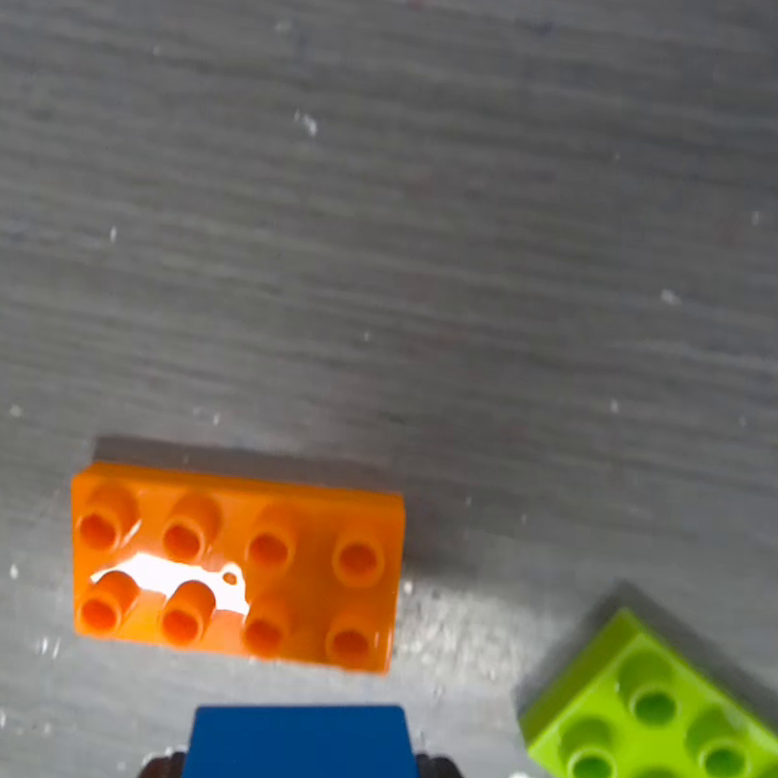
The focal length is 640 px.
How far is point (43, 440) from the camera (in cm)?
12.9
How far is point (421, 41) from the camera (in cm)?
10.5
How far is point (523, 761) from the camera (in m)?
0.133
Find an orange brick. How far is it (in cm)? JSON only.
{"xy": [234, 567], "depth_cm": 12.0}
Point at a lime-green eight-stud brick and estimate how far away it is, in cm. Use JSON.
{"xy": [636, 730], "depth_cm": 11.8}
